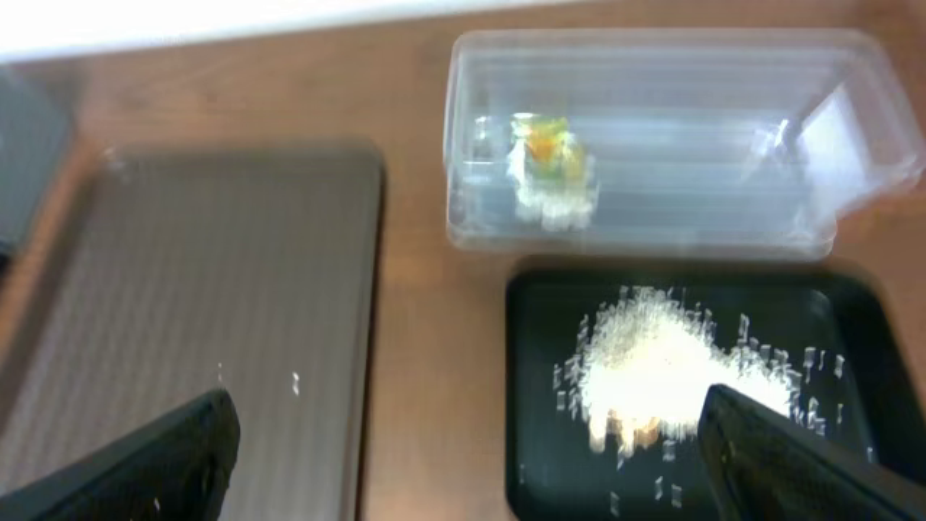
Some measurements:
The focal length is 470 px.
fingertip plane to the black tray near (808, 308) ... 24 centimetres.
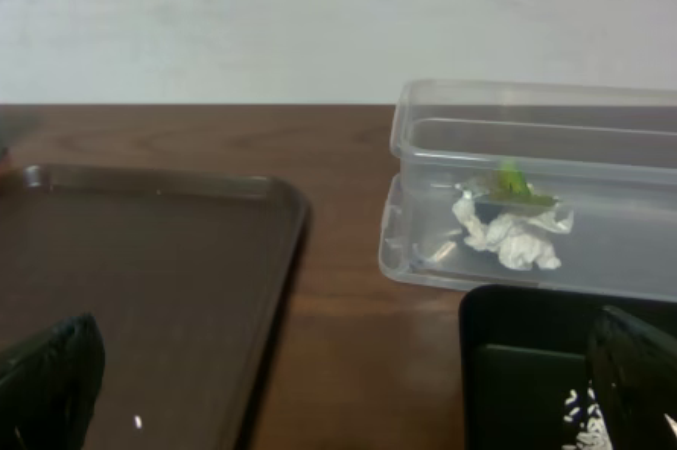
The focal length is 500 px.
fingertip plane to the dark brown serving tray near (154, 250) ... 24 centimetres.
